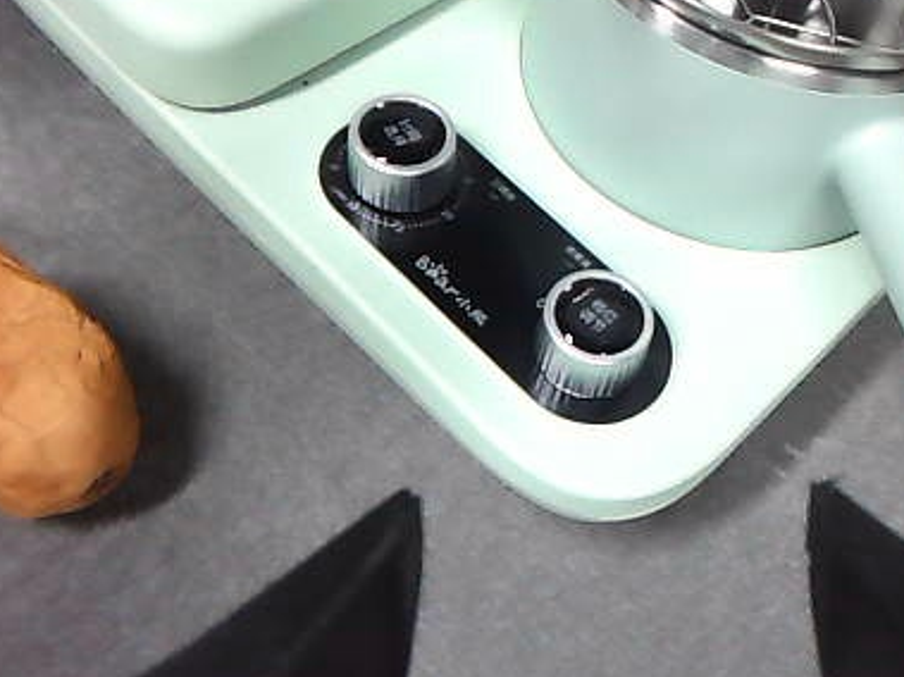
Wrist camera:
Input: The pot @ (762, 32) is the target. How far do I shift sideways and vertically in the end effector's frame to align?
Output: Right 0.039 meters; up 0.027 meters.
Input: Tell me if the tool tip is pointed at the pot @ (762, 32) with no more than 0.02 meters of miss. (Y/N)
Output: N.
